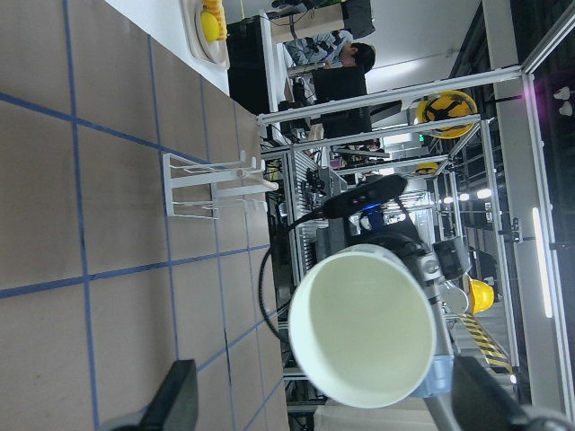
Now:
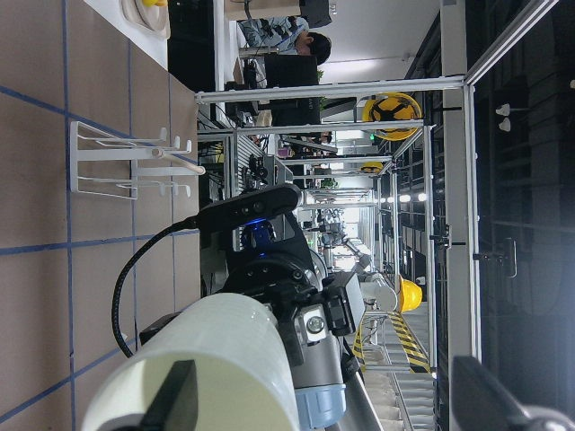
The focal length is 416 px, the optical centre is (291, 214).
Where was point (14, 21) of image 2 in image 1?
[115, 72]
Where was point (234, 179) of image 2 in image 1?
[295, 193]
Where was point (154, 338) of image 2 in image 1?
moved
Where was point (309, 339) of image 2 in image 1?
moved
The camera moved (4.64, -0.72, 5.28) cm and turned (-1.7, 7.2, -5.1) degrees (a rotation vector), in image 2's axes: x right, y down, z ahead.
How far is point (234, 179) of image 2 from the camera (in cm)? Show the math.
Same point in image 1: (295, 193)
Lens distortion: small
With the camera's turn undone = (295, 193) rotated by (1.7, -7.2, 5.1) degrees = (245, 179)
Disparity in x = 245 - 234 = 11 px
Pixels from centre = 245 - 291 = -46 px
Depth = (focal length · move right - pixels from centre · move ahead) / disparity = (416 · 4.64 - (-46) · 5.28) / 11 = (1930.24 - (-242.88)) / 11 = 2173.12 / 11 = 197.6 cm
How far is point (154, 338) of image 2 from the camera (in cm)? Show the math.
Same point in image 1: it moved, so can't triangulate
Depth by eye ≈ 15.5 cm
